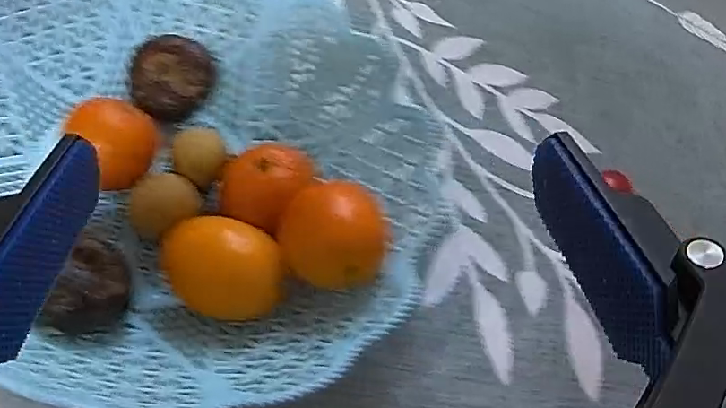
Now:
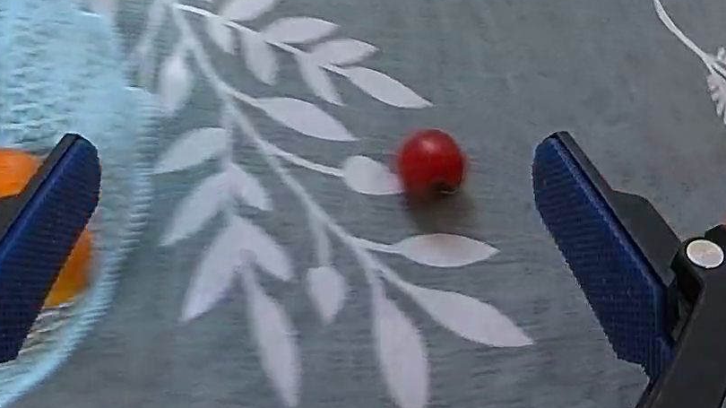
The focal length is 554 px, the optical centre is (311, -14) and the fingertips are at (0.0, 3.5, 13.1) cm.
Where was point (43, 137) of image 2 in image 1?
[283, 137]
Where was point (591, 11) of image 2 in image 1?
[711, 94]
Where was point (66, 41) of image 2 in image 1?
[333, 54]
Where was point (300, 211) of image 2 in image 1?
[510, 225]
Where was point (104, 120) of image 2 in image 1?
[365, 129]
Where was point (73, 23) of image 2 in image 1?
[344, 40]
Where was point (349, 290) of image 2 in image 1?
[548, 291]
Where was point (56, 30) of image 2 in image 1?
[323, 43]
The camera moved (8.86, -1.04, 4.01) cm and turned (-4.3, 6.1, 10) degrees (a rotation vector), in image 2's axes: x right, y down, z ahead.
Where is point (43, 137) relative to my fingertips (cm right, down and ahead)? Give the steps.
Match in image 1: (283, 137)
Lens distortion: too large to triangulate
Depth ≈ 20.9 cm
Right of the camera ≈ -11.4 cm
Down from the camera ≈ 6.4 cm
Offset = (right, down, depth) − fingertips = (-11.4, 6.4, 20.9) − (0.0, 3.5, 13.1) = (-11.4, 2.9, 7.8) cm
If I closed now, would that point be between the fingertips? no
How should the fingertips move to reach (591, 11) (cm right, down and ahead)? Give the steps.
Match in image 1: (711, 94)
Lens distortion: too large to triangulate
Depth ≈ 31.3 cm
Right of the camera ≈ 17.4 cm
Down from the camera ≈ 1.5 cm
Offset = (right, down, depth) − fingertips = (17.4, 1.5, 31.3) − (0.0, 3.5, 13.1) = (17.4, -2.0, 18.2) cm
If I closed now, would that point be between the fingertips? no
